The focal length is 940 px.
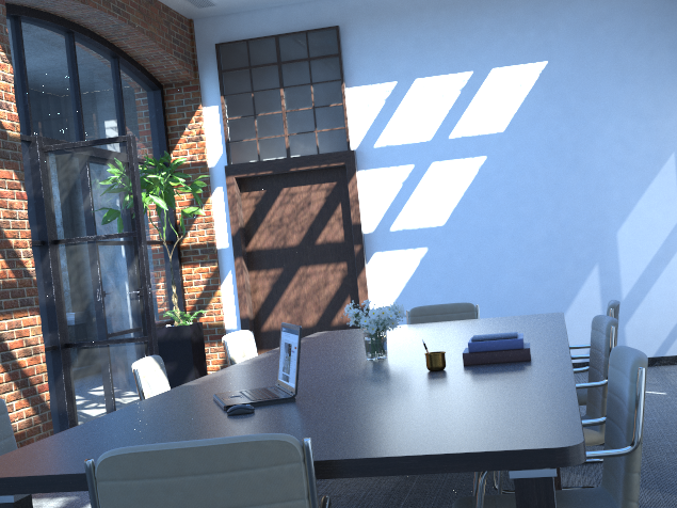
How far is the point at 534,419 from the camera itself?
8.84 ft

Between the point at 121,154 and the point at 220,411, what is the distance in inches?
175

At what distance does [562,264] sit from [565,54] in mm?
2043

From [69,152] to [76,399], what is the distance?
1.98 meters

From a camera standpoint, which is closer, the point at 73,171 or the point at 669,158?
the point at 73,171

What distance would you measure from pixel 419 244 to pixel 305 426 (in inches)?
266

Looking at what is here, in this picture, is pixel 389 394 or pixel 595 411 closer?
pixel 389 394

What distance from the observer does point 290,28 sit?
32.5 ft

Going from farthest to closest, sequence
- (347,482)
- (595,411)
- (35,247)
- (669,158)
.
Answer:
(669,158), (35,247), (347,482), (595,411)

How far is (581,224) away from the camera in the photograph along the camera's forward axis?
9285 millimetres

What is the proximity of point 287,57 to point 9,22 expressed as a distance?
3.13m

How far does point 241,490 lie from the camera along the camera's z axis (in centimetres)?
226

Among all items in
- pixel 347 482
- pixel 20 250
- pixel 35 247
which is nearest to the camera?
pixel 347 482

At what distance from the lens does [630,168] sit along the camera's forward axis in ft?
30.1

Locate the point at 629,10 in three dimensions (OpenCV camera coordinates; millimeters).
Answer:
(2806, -2343, 9165)

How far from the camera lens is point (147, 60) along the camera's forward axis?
957cm

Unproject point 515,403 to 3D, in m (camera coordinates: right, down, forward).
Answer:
(0.57, 0.48, 3.00)

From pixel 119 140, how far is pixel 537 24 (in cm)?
434

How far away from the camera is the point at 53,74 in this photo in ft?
26.6

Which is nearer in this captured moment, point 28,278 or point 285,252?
point 28,278

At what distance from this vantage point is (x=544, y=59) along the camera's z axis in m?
9.35

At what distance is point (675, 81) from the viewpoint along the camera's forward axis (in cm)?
907

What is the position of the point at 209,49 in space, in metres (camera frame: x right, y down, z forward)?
(-1.35, -2.14, 10.11)
